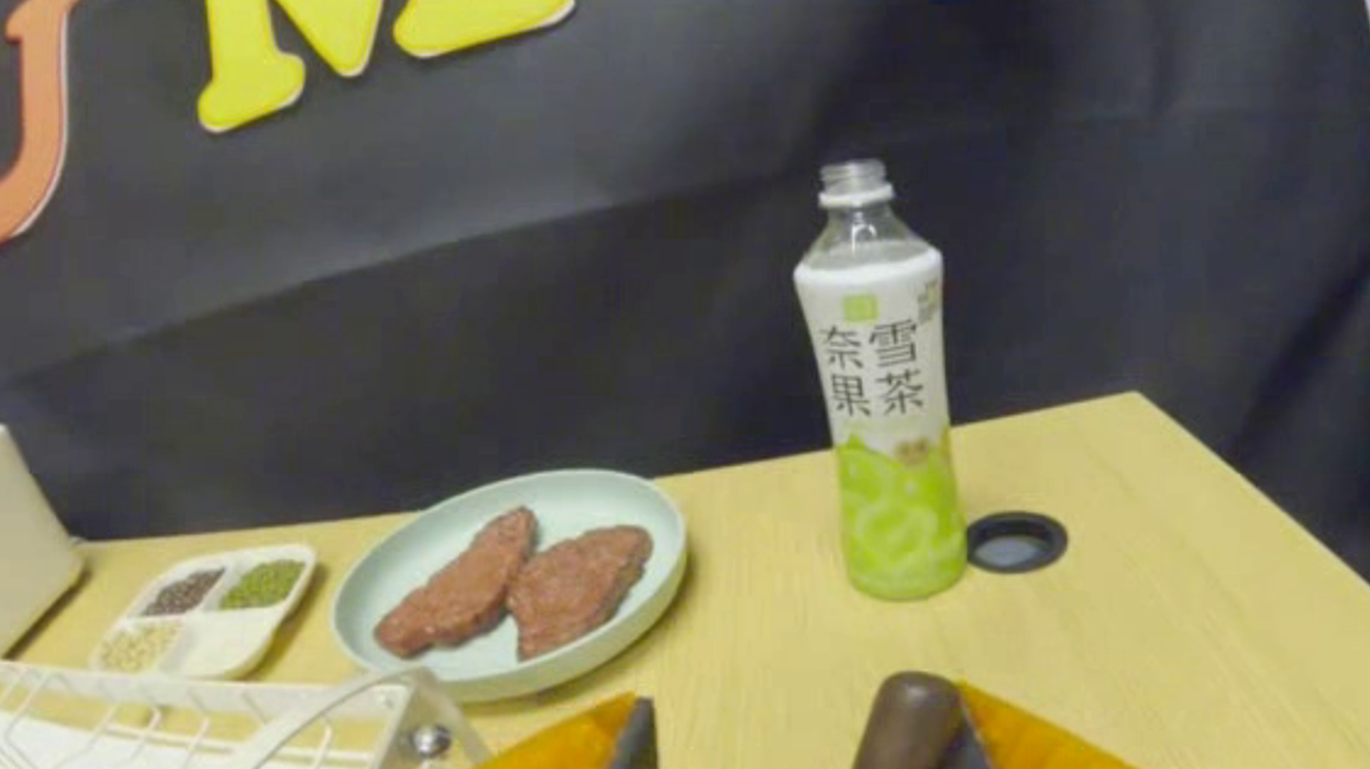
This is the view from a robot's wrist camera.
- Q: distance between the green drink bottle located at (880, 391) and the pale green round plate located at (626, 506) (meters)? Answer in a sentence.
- It comes to 0.218 meters.
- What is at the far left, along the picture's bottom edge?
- A white wire rack
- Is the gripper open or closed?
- Open
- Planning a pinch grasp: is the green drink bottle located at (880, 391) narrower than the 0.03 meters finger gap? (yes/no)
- No
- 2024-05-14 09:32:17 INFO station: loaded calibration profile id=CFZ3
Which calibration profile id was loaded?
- The loaded calibration profile id was CFZ3.
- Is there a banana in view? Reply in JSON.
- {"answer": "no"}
